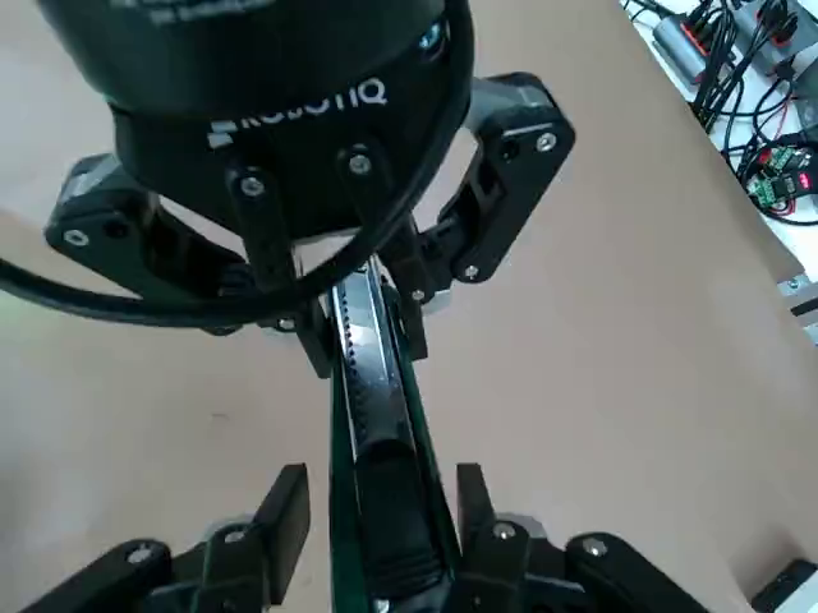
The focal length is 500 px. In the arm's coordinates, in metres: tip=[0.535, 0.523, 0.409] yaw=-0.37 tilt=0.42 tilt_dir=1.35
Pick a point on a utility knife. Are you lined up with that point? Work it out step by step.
Utility knife: pixel (380, 428)
Spot straight below the gripper: (383, 481)
Error right in the image ≈ 0.003 m
Error up in the image ≈ 0.015 m
Image right, in the arm's axes = (cos(yaw), sin(yaw)) = (cos(-0.37), sin(-0.37)) = (0.932, -0.362)
Image up, in the arm's axes = (-sin(yaw), cos(yaw)) = (0.362, 0.932)
Move = error right · image right + error up · image up = 0.003 · (0.932, -0.362) + 0.015 · (0.362, 0.932) = (0.008, 0.013) m
Target = tip + move = (0.535, 0.523) + (0.008, 0.013) = (0.543, 0.536) m
Length of the move = √(0.008² + 0.013²) = 0.015 m
Lined up (within 0.02 m)? 0.015 < 0.02, so yes
